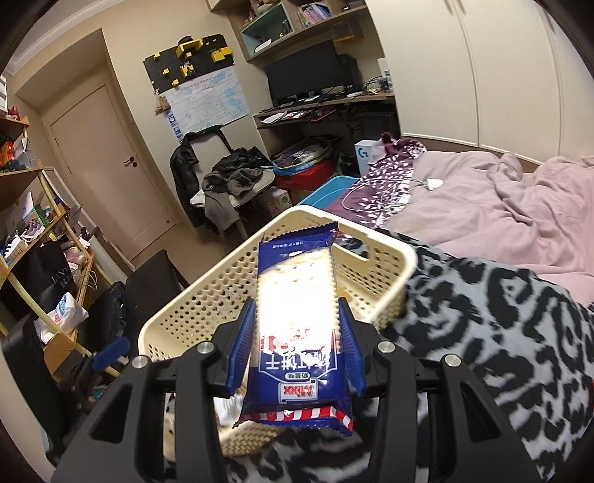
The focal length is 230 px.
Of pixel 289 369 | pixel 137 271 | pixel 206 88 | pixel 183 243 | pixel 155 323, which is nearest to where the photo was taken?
pixel 289 369

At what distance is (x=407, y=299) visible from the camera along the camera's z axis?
19.6 cm

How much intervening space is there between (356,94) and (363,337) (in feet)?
5.127

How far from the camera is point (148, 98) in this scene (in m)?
1.293

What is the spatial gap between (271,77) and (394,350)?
2.272m

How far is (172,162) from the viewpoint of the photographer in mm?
1424

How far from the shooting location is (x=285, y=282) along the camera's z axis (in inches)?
4.92

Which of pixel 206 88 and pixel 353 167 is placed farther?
pixel 206 88

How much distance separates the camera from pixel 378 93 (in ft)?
3.523

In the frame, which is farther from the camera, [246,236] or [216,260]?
[216,260]

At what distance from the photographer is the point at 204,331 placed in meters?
0.291

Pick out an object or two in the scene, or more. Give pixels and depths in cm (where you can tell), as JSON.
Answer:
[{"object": "pink duvet", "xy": [501, 193]}, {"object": "basket", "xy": [208, 293], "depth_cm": 27.8}, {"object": "long blue cracker pack", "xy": [297, 316], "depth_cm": 11.0}]

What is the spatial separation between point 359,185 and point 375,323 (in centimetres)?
86.8

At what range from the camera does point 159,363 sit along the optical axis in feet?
0.224

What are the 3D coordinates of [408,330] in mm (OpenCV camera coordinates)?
(99, 76, 176)

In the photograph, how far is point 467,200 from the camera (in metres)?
0.487

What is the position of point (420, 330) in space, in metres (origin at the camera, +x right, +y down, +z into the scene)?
(0.110, 0.075, 0.170)

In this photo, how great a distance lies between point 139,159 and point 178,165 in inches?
46.18
